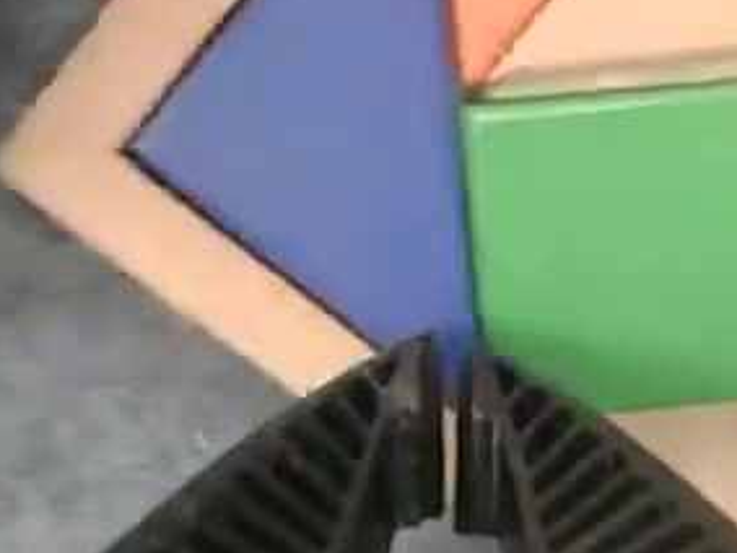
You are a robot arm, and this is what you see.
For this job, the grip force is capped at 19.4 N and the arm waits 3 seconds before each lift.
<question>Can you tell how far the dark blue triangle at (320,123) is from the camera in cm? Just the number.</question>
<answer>12.4</answer>
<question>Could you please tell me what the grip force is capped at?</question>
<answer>The grip force is capped at 19.4 N.</answer>
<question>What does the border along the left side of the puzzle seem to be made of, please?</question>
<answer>It seems to be made of light-coloured wood.</answer>
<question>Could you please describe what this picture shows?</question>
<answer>A black ribbed gripper is held over a tan tray or frame containing flat blue, green and orange-red pieces, on a grey surface.</answer>
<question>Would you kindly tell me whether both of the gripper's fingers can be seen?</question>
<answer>Yes, both are visible.</answer>
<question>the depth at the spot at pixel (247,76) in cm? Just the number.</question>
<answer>12.3</answer>
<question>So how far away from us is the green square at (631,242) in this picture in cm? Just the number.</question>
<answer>12.2</answer>
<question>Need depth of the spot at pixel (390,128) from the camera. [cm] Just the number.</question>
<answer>12.4</answer>
